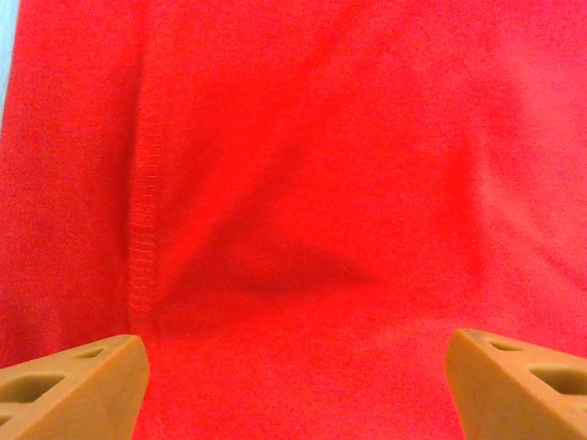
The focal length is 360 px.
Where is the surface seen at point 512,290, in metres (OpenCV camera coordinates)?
(0.093, 0.030, 0.148)

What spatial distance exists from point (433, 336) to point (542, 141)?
0.305 feet

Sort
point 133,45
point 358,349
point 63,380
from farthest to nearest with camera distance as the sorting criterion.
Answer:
point 358,349 > point 133,45 > point 63,380

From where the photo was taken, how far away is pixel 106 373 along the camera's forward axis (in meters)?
0.077

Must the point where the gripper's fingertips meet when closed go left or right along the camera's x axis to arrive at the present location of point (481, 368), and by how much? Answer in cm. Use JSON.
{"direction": "right", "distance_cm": 4.1}

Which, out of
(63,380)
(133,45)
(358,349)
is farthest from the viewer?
(358,349)

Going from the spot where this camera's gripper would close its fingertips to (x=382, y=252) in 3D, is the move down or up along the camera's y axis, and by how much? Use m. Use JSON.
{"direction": "up", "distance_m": 0.021}

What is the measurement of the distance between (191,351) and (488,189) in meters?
0.132

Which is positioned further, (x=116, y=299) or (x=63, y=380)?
(x=116, y=299)

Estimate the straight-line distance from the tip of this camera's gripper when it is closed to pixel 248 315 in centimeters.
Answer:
4.5

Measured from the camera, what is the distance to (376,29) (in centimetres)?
13.1

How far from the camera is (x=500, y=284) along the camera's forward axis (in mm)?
147

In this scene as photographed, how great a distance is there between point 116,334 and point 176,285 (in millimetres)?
27

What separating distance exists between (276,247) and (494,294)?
0.310ft

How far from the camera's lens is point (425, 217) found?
14.3 cm

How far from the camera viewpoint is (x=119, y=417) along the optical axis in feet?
0.268

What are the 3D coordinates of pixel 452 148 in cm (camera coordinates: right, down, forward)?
(6.5, -2.8, 14.1)

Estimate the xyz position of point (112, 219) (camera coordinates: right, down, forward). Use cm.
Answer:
(-6.1, 0.1, 12.2)

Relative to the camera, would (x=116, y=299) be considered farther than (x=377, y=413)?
No

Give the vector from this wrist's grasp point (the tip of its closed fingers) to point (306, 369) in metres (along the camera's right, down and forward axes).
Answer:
(0.006, 0.026, 0.046)

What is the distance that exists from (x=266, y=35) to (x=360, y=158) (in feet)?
0.183

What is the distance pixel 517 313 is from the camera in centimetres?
15.0

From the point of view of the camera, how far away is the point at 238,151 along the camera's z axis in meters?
0.126

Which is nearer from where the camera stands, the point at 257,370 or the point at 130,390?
the point at 130,390

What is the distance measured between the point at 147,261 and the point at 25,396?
5.5 centimetres

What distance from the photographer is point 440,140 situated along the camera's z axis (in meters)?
0.141

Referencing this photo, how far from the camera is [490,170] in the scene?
14.3cm
